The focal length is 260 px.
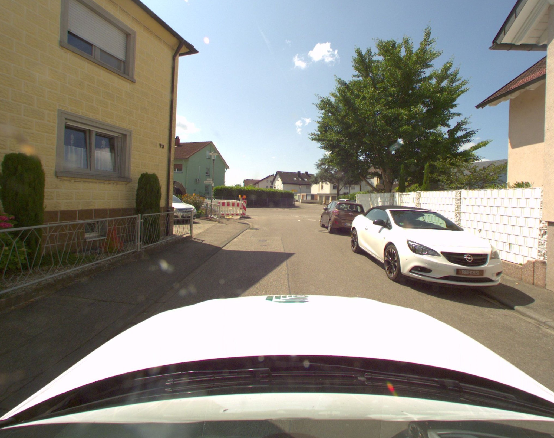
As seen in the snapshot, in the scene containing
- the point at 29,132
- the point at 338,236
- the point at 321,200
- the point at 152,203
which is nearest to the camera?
the point at 29,132

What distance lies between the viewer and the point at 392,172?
17548 mm

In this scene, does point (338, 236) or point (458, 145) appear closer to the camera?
point (338, 236)

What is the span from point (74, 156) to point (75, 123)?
0.79 metres

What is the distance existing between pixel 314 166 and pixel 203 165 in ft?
89.4

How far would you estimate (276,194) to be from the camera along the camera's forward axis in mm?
35673

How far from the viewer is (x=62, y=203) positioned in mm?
6093

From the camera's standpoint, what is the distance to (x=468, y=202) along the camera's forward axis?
23.2 feet

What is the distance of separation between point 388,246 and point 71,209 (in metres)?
7.18

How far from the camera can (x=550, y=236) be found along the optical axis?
476 centimetres

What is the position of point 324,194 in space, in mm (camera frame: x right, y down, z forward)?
(12129, -6133, 65720)

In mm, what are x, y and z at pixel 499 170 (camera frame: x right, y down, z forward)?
(8479, -1840, 9635)

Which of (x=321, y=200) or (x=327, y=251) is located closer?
(x=327, y=251)

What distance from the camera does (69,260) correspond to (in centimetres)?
535

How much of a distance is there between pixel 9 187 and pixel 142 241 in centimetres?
326

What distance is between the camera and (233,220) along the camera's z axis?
16139mm

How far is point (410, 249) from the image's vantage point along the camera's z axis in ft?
15.5

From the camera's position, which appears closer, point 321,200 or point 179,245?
point 179,245

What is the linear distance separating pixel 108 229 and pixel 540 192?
9290 millimetres

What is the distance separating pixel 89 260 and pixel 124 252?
602 mm

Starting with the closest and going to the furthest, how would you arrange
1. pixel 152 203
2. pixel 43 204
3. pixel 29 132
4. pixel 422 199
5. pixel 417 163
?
pixel 43 204, pixel 29 132, pixel 152 203, pixel 422 199, pixel 417 163

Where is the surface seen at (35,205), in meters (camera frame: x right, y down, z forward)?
(-4.32, -0.24, 4.82)

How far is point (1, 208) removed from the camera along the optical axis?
4.49 m
